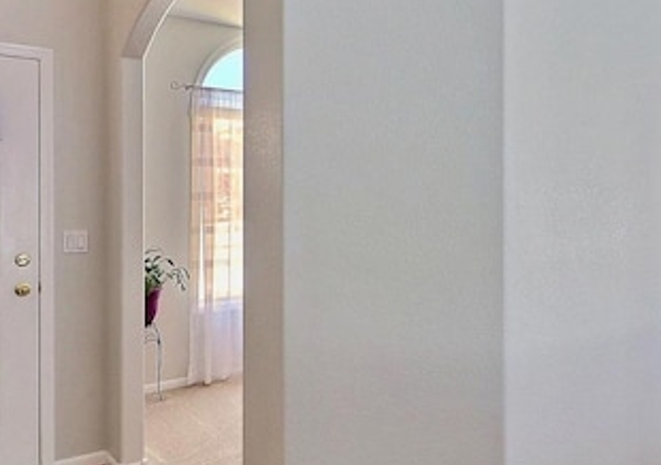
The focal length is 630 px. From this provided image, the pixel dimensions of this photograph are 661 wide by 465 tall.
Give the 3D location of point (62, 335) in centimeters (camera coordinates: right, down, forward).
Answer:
(-129, 51, 330)

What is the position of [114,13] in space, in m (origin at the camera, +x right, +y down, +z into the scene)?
(-1.03, -1.06, 3.24)

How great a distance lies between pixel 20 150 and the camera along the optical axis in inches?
125

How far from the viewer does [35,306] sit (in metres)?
3.23

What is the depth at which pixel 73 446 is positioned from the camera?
10.9ft

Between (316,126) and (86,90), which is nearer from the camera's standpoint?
(316,126)

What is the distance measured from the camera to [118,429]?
323 cm

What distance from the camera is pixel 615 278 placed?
2.01 metres

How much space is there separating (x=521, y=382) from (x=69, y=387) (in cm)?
244

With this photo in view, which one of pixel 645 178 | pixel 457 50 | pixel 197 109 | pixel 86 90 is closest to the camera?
pixel 457 50

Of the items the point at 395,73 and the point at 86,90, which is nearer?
the point at 395,73

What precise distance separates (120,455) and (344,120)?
7.36 feet

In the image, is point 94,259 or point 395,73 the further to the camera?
point 94,259

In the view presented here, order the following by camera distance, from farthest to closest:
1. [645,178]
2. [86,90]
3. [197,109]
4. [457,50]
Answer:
1. [197,109]
2. [86,90]
3. [645,178]
4. [457,50]

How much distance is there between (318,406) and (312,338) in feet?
0.63

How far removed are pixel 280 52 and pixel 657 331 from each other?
1617mm

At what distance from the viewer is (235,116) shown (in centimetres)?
497

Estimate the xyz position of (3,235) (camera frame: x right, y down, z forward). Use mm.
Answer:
(-1495, 16, 3152)

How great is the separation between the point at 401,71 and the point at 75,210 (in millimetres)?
2164

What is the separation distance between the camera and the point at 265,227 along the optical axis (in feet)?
6.12

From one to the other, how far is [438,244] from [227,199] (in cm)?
340

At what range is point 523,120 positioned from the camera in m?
1.74

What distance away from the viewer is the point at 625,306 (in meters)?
2.04
